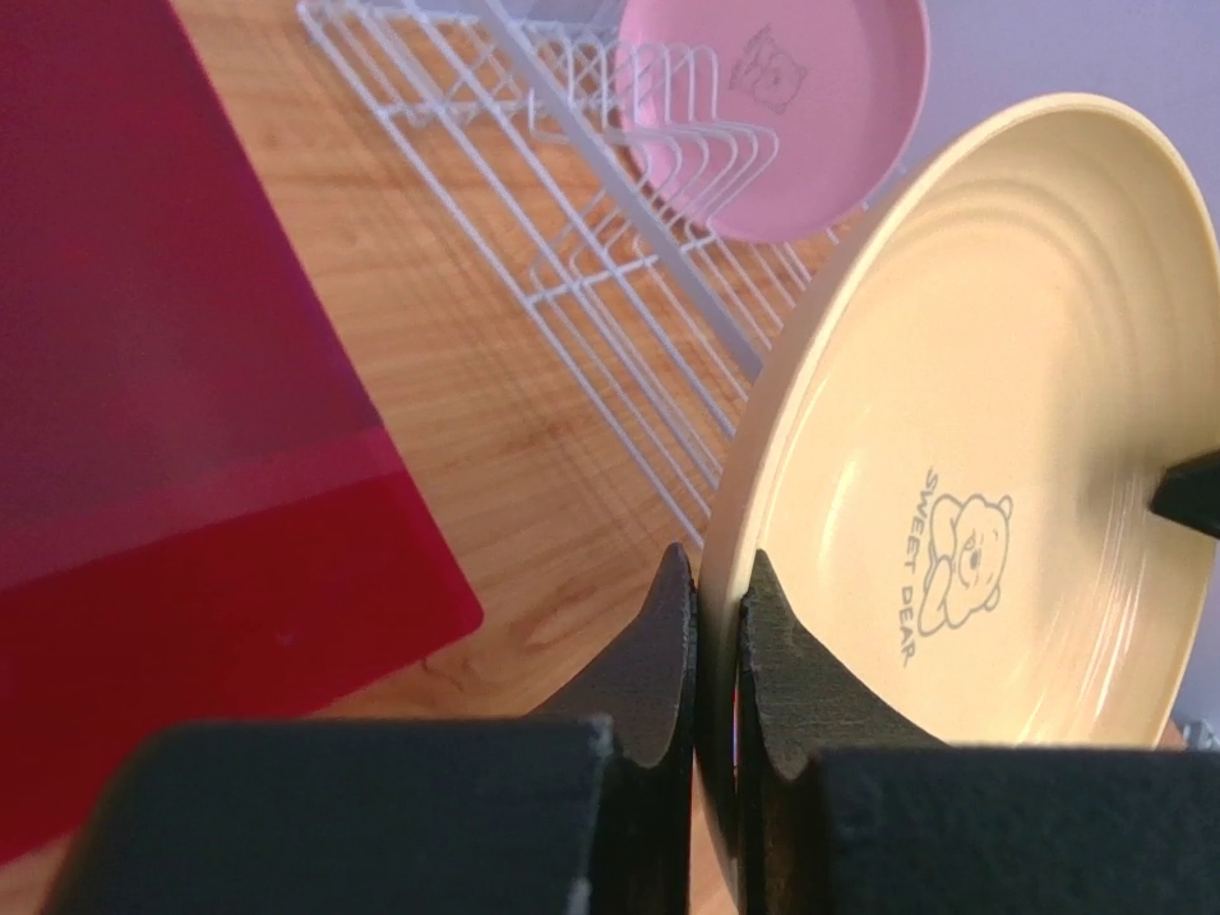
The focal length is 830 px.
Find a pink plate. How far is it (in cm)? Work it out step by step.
Location: (818, 78)
Edges: (620, 121), (916, 121)
Apparent size = 916 - 620 = 296 px
Real size ≈ 18.9 cm
Distance from the camera = focal length * real size / apparent size = 830 * 18.9 / 296 = 53.0 cm
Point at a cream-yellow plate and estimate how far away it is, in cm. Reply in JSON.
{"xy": [994, 380], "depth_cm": 19.2}
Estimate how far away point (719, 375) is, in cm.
51.0
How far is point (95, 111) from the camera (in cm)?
29.0
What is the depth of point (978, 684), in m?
0.21
